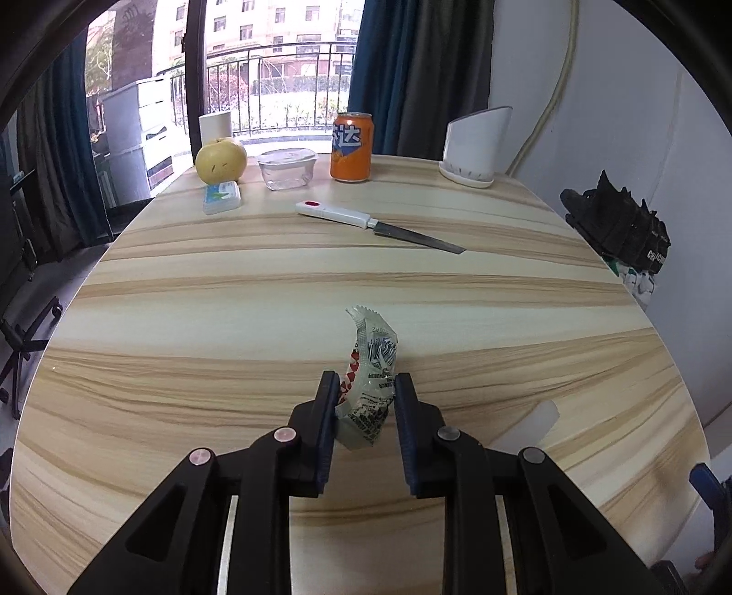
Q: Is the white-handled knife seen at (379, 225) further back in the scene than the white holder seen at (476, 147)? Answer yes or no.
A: no
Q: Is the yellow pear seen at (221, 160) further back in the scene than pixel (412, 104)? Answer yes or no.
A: no
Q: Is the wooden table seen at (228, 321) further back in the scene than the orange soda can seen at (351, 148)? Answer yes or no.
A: no
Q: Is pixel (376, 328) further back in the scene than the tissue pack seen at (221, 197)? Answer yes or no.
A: no
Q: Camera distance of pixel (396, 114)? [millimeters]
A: 894 millimeters
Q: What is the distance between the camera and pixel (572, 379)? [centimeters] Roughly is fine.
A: 19 centimeters
